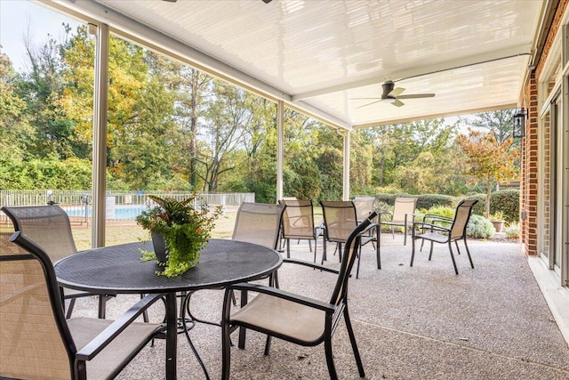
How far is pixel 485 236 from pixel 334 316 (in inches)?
292

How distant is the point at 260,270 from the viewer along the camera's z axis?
5.49 ft

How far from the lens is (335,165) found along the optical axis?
42.5 feet

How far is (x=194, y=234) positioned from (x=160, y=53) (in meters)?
3.41

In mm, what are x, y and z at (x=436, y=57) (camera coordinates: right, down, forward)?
(2354, -2045, 4762)

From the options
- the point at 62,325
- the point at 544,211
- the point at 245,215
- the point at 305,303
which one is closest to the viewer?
the point at 62,325

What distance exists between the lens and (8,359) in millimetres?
1036

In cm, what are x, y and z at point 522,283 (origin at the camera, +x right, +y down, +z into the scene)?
(288, 113, 373)

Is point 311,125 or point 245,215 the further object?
point 311,125

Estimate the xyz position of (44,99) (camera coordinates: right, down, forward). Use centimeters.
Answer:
(-248, -93, 318)

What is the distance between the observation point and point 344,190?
30.2ft

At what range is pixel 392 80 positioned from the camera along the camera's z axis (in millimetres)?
5469

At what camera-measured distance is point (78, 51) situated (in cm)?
354

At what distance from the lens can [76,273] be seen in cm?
153

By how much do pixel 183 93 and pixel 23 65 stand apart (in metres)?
3.61

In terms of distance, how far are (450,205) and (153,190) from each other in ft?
30.7

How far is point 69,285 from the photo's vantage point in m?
1.36

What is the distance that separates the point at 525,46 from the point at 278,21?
11.7 feet

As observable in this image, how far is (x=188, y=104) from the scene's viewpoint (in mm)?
6652

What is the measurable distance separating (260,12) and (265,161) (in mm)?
5352

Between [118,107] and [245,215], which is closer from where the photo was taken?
[245,215]

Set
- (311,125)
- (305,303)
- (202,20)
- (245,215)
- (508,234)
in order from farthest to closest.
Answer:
1. (311,125)
2. (508,234)
3. (202,20)
4. (245,215)
5. (305,303)
